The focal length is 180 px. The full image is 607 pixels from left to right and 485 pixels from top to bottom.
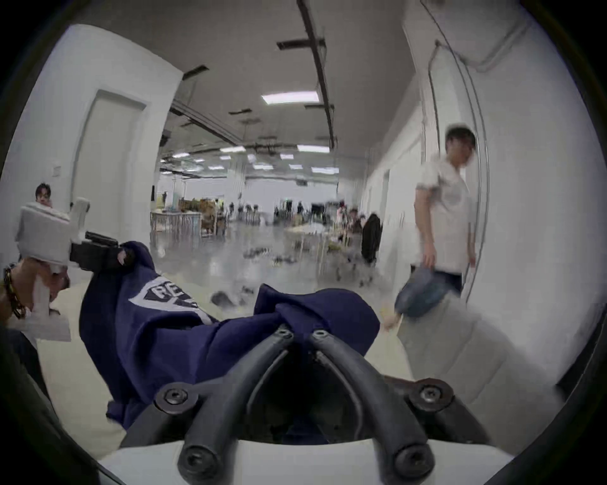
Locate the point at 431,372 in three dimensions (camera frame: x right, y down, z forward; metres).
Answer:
(0.446, 0.452, 0.411)

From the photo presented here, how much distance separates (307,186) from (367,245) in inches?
162.82

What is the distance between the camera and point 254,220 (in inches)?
264.14

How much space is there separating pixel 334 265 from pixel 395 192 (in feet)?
6.598

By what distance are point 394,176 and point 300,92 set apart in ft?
8.579

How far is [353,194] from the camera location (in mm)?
5992

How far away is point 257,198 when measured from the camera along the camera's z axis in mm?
6571

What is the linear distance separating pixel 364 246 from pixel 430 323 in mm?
2291

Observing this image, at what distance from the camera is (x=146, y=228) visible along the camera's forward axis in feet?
6.095

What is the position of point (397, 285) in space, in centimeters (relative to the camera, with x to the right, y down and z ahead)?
(145.7, 66.5, 250.4)

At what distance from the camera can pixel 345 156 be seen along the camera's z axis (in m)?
5.847

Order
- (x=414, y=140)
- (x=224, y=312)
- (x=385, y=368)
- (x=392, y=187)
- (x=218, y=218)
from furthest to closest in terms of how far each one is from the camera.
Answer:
1. (x=218, y=218)
2. (x=392, y=187)
3. (x=414, y=140)
4. (x=224, y=312)
5. (x=385, y=368)

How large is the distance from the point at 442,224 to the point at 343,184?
18.421 ft

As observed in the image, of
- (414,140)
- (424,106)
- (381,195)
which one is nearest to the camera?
(424,106)

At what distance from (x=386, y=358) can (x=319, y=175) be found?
620.5 centimetres

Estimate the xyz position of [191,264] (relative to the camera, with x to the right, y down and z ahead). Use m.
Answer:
(-1.997, 0.373, 2.785)

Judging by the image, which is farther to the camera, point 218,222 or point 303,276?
point 218,222

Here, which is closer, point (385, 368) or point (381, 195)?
point (385, 368)

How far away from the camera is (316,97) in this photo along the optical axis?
2.818 meters

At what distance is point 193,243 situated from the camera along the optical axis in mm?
4156

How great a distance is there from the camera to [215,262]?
3024mm

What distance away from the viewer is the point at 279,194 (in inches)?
252.06

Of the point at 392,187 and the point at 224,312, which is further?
the point at 392,187
